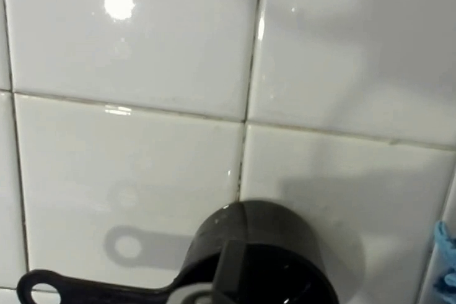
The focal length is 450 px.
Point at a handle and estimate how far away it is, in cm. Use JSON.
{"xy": [87, 295], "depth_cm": 18.8}
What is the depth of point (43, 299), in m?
0.259
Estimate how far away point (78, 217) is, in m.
0.240
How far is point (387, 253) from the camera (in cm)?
25.4
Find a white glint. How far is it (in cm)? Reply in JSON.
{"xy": [119, 4], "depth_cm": 20.3}
